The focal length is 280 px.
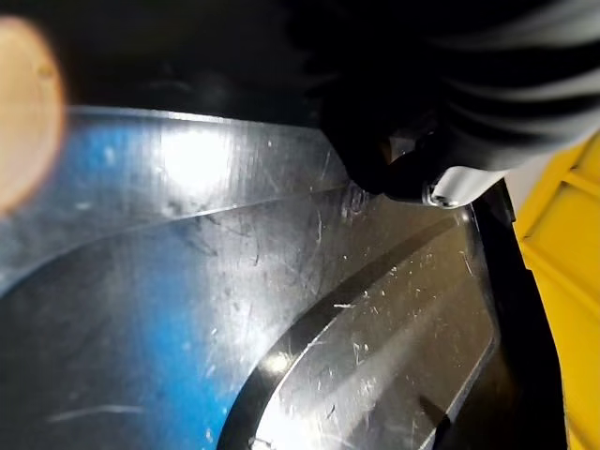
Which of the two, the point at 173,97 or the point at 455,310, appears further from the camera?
the point at 455,310

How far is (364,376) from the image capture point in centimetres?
9.9

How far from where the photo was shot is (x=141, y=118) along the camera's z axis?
0.223ft

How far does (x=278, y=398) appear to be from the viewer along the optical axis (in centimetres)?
8.0

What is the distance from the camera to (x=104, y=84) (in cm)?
6.2

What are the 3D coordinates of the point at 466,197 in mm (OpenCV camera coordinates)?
(35, -8, 62)

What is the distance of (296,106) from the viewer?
9.0 cm

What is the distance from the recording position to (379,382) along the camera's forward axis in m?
0.107

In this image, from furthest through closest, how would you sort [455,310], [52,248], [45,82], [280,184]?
[455,310] → [280,184] → [52,248] → [45,82]

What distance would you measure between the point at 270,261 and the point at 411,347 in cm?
9.2

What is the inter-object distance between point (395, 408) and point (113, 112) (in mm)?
145

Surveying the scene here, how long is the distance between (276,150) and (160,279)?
5.2 cm

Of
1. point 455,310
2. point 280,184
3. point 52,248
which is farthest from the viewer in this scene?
point 455,310

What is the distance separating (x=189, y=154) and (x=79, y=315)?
0.040m

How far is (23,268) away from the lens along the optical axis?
46 mm

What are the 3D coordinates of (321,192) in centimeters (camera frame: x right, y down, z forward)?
(0.4, -1.3, 8.9)

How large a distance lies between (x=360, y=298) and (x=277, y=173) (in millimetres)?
57

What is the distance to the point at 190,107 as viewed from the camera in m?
0.077

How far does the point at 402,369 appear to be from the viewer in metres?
0.117

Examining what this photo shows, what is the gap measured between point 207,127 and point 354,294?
0.242ft

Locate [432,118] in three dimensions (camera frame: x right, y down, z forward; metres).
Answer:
(0.036, -0.033, 0.081)

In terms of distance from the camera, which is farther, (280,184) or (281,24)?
(280,184)

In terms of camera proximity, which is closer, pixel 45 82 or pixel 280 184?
pixel 45 82
